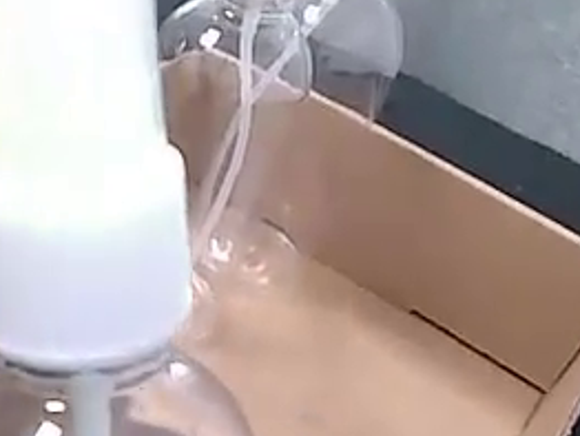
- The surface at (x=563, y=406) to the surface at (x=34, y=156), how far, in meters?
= 0.192
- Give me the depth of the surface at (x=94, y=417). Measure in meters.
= 0.105
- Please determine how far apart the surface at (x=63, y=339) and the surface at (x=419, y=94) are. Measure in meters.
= 0.355
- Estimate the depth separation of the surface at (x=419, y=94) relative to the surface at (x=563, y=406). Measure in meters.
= 0.183
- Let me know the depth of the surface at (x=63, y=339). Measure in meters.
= 0.102
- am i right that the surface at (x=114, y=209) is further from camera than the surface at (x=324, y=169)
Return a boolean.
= False
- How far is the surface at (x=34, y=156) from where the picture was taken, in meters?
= 0.100
